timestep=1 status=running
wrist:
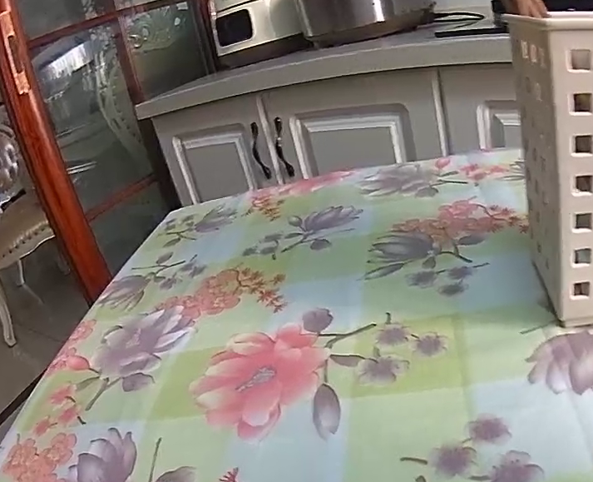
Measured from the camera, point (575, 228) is 0.203 meters away.
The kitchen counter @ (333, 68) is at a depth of 0.879 meters.
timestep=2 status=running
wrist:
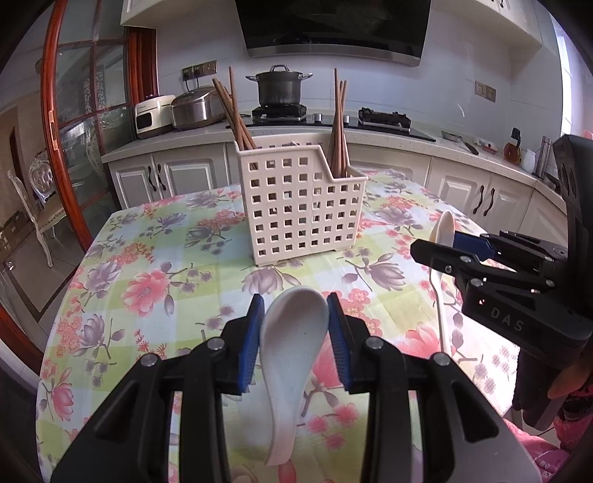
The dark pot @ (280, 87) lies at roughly 0.789 meters from the camera.
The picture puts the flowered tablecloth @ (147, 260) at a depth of 0.302 meters.
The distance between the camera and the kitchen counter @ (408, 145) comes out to 0.636 meters.
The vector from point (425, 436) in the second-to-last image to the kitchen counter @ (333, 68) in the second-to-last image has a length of 0.787 meters.
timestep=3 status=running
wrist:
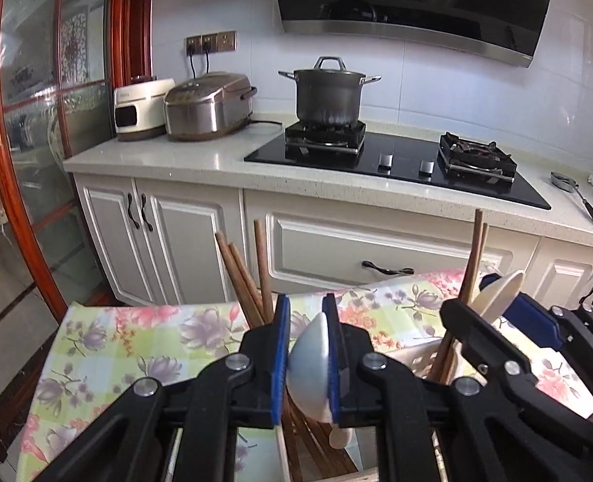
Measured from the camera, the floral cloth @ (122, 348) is 0.357 meters away.
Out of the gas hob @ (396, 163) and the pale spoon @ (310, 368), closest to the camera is the pale spoon.
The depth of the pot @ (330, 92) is 0.735 meters.
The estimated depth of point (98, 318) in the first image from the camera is 0.394 meters.
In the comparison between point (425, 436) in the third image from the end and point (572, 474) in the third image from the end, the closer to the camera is point (572, 474) in the third image from the end.
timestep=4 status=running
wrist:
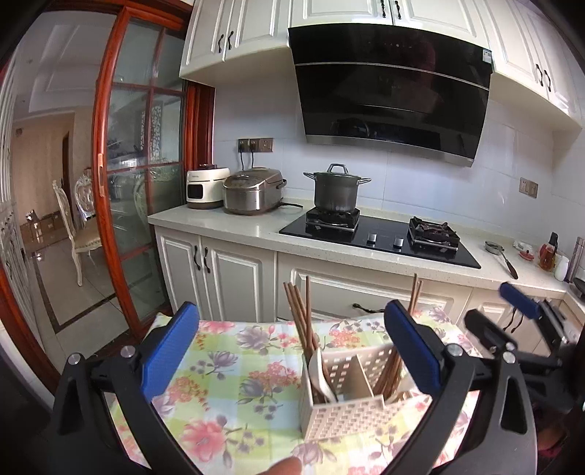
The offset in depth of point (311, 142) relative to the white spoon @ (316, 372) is 0.900 meters.
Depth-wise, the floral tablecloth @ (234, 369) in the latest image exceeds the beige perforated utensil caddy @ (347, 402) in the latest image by 0.187 meters.
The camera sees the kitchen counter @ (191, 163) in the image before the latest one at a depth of 0.742 meters.
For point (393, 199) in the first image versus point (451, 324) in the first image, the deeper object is point (393, 199) in the first image.
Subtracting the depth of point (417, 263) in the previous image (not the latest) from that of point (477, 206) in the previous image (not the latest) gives -0.141 meters.
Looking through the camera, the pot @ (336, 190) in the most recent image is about 0.894 meters away.
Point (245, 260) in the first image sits 0.402 meters from the camera.
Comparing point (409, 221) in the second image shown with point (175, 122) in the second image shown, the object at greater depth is point (175, 122) in the second image shown.
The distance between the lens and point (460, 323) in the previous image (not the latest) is 0.121 meters.
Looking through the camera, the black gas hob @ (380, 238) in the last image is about 0.847 meters away.
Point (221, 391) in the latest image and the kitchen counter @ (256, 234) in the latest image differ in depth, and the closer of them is point (221, 391) in the latest image.
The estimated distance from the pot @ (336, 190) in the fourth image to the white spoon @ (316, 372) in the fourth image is 0.771 meters.
